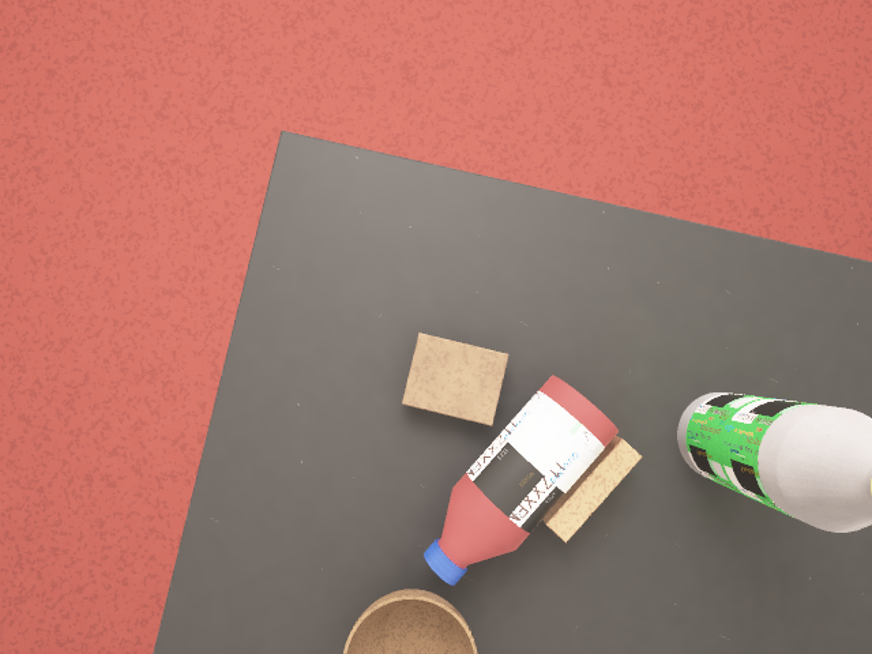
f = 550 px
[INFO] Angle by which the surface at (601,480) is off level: 0 degrees
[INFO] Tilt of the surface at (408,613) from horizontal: 0 degrees
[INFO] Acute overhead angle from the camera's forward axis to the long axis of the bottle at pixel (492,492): 40 degrees
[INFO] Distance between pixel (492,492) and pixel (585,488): 71 mm
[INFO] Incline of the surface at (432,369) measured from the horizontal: 0 degrees
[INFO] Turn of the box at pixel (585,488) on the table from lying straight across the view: 47 degrees
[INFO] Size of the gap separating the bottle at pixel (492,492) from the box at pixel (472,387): 8 mm
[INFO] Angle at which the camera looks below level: 87 degrees
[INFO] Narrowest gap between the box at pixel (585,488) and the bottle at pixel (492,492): 4 mm
